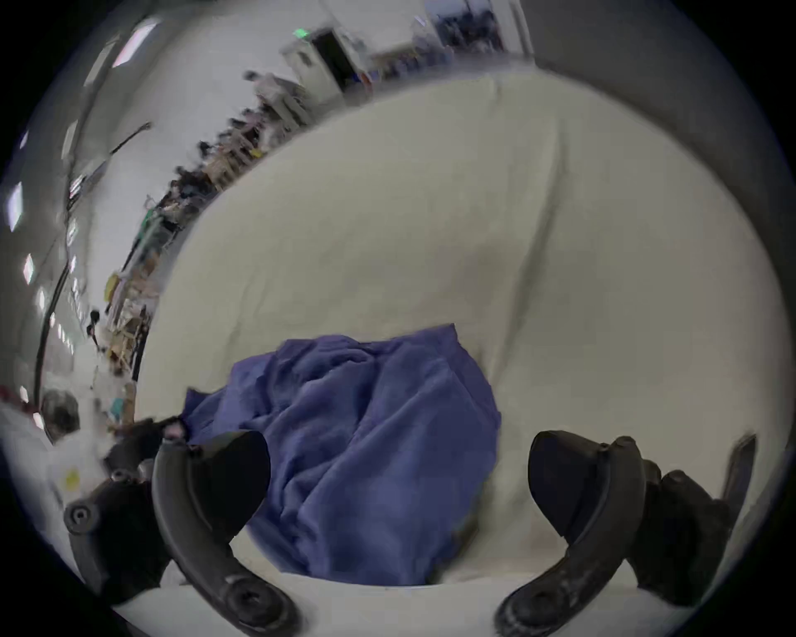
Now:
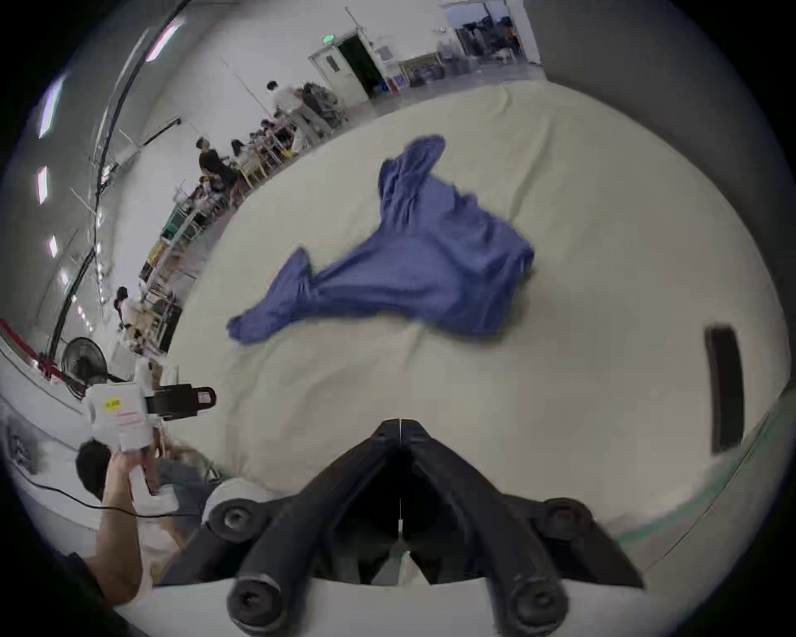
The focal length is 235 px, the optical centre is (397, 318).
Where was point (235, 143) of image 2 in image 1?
[202, 145]
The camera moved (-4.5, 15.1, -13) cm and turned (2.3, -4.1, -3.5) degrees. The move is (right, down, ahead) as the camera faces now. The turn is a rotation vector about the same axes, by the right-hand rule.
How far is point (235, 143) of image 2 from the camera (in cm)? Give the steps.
Match in image 1: (202, 145)
Lens distortion: too large to triangulate
Estimated depth ≈ 312.7 cm
